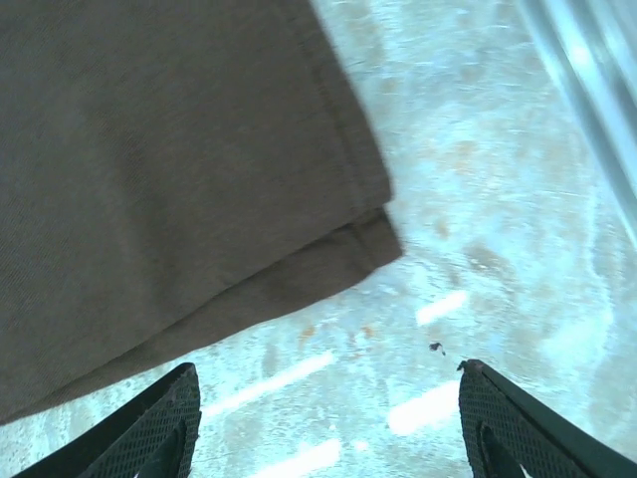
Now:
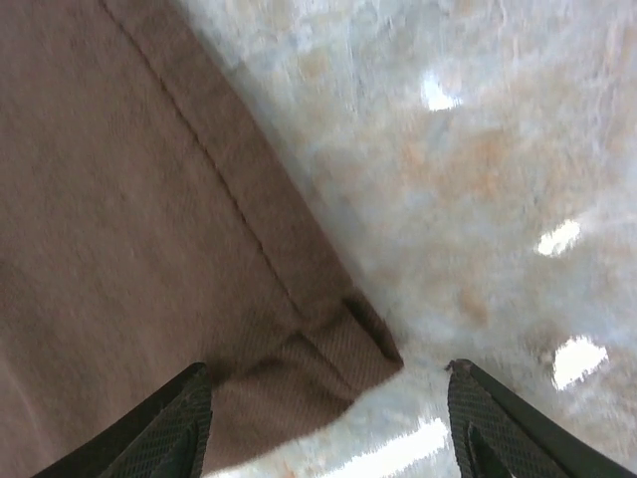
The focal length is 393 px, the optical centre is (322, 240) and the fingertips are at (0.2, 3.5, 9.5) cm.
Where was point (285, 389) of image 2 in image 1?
[333, 259]
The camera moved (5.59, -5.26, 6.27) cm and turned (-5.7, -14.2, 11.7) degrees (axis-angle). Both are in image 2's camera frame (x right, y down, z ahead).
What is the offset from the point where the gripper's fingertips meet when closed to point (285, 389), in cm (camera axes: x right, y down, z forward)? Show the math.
Same point in image 1: (333, 259)
Lens distortion: small
With the camera's turn undone = (333, 259) rotated by (5.7, 14.2, -11.7) degrees = (432, 207)
Disparity in y = 207 - 389 = -182 px
Pixels from centre = 207 - 240 = -33 px
Depth = (focal length * move down - pixels from centre * move ahead) / disparity = (393 * (-5.26) - (-33) * 6.27) / (-182) = (-2067.18 - (-206.91)) / (-182) = -1860.27 / (-182) = 10.2 cm
Right of the camera = (x - centre x) * depth / focal length = (285 - 322) * 10.2 / 393 = -1.0 cm
Down from the camera = (y - centre y) * depth / focal length = (389 - 240) * 10.2 / 393 = 3.9 cm
From the fingertips = (right, down, depth) - fingertips = (-1.0, 3.9, 10.2) - (0.2, 3.5, 9.5) = (-1.2, 0.4, 0.7) cm
Would closing now pinch that exact spot? yes
